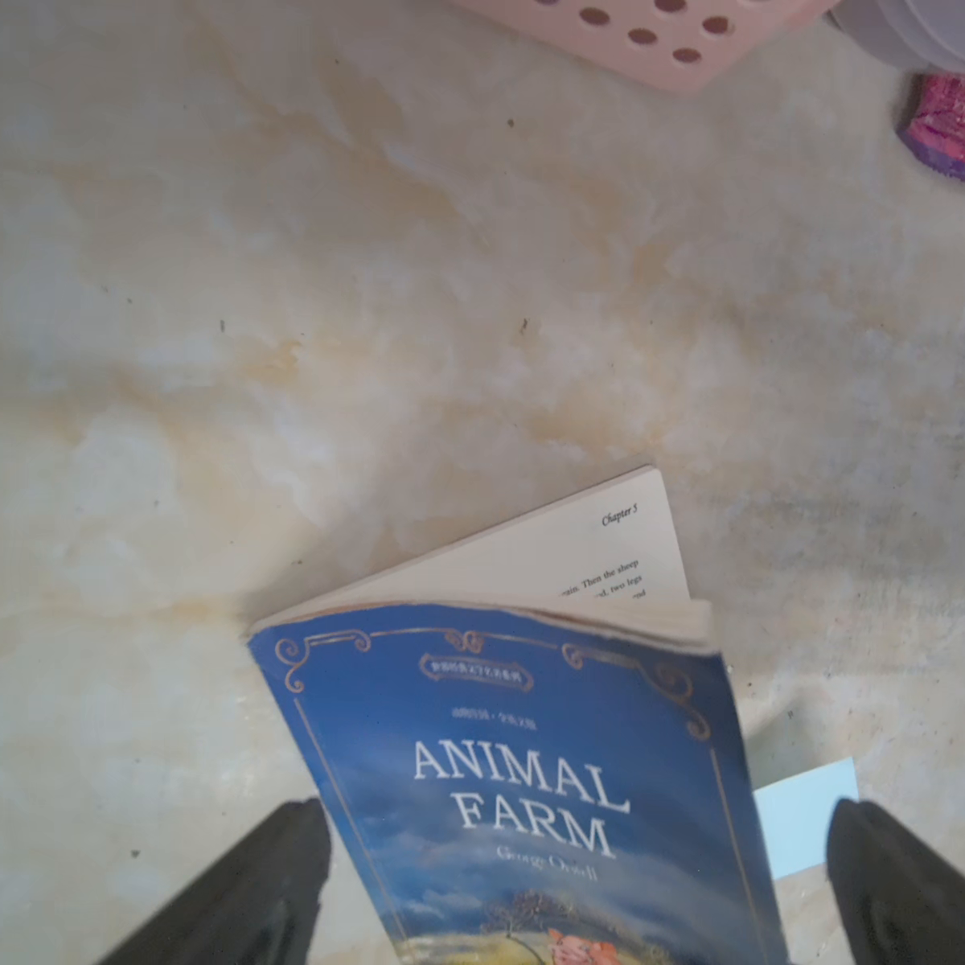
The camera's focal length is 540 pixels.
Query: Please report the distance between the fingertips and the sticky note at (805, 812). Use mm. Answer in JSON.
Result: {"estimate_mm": 232}
